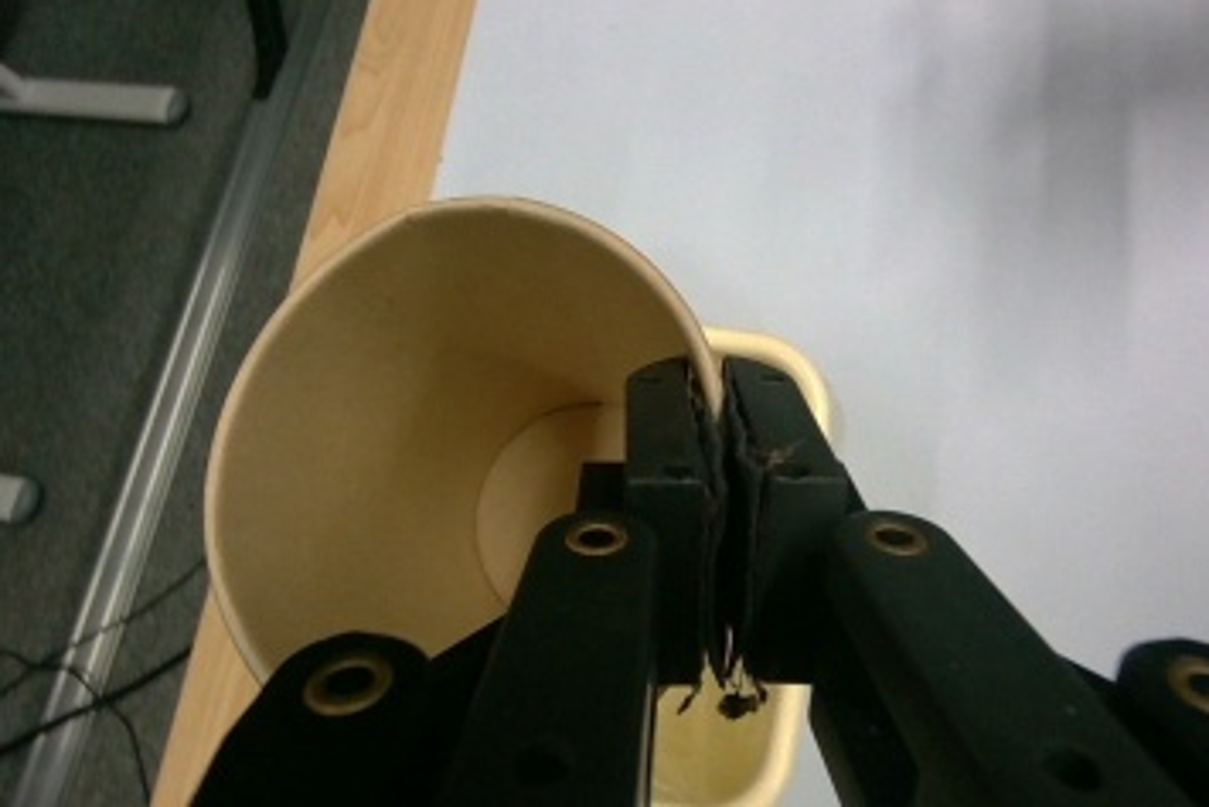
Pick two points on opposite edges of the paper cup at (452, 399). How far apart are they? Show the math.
Physical size: about 8.6 cm
Opposite edges: (226, 619), (617, 240)
Size in pixels = sqrt((617 - 226)^2 + (619 - 240)^2) = 545 px
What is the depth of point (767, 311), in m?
0.408
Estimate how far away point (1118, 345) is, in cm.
37.1
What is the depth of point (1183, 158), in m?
0.392
